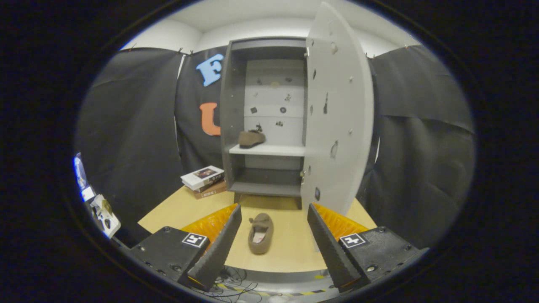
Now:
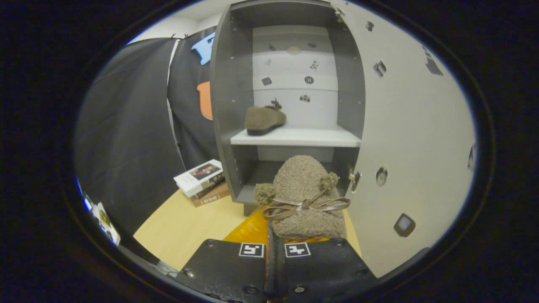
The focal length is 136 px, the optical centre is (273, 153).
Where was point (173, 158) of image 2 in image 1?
[175, 164]
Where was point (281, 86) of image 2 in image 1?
[264, 114]
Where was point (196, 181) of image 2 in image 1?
[199, 179]
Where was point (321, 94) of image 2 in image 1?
[291, 120]
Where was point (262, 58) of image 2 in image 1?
[252, 91]
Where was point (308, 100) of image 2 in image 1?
[281, 125]
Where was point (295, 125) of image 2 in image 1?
[271, 143]
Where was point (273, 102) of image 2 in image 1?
[257, 126]
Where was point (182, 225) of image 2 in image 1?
[186, 211]
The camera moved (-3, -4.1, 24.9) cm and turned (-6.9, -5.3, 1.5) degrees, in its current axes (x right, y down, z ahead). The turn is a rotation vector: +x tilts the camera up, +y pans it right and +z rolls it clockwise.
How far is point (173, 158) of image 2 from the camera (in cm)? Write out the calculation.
In image 1: (175, 164)
Lens distortion: too large to triangulate
Estimated depth: about 83.8 cm
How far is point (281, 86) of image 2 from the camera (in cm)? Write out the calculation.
In image 1: (264, 114)
Lens distortion: too large to triangulate
Estimated depth: about 48.0 cm
